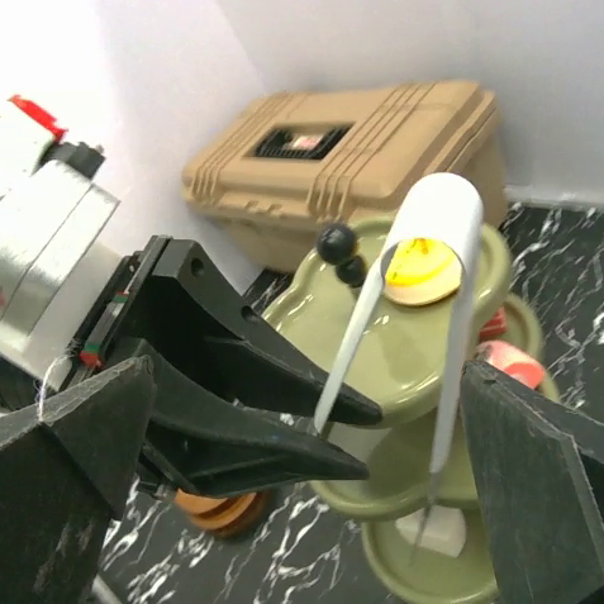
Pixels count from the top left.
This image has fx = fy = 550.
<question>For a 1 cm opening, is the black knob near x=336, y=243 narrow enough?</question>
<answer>no</answer>
